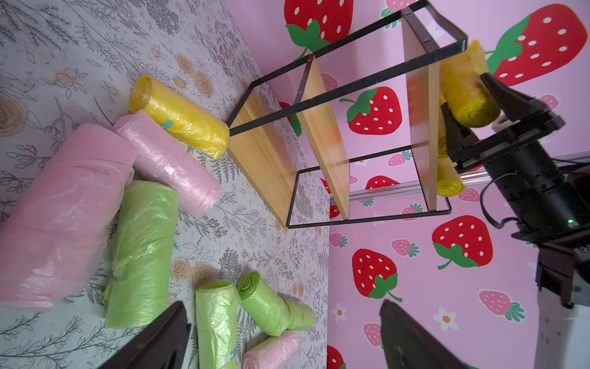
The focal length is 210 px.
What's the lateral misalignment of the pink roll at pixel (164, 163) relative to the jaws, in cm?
The lateral move that lines the hand up with the pink roll at pixel (164, 163) is 14.6cm to the left.

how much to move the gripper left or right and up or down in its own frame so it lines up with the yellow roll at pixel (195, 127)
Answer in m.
The alignment correction needed for the yellow roll at pixel (195, 127) in the gripper frame is 0.130m to the left and 0.032m up.

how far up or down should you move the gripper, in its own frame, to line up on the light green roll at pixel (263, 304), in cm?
The up/down offset of the light green roll at pixel (263, 304) from the tool axis, in gripper coordinates, is 23.7cm down.

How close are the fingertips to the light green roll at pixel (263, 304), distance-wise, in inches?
The light green roll at pixel (263, 304) is located 11.7in from the end effector's fingertips.

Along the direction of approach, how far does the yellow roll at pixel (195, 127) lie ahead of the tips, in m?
The forward distance from the fingertips along the tool axis to the yellow roll at pixel (195, 127) is 0.236m.

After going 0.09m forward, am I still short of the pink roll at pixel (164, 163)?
yes

